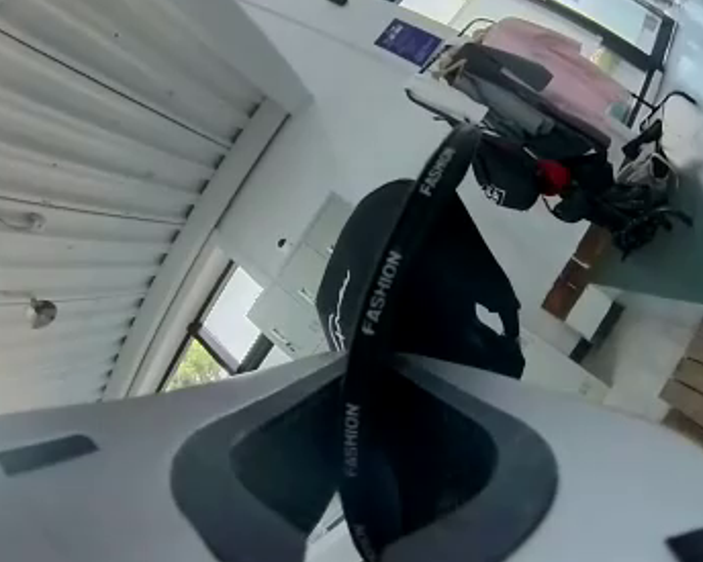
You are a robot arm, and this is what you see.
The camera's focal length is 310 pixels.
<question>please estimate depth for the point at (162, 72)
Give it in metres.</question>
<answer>1.37 m</answer>
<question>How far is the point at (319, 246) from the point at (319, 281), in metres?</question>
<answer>0.19 m</answer>
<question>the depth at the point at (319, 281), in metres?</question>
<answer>1.72 m</answer>
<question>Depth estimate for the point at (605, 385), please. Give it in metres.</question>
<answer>1.37 m</answer>
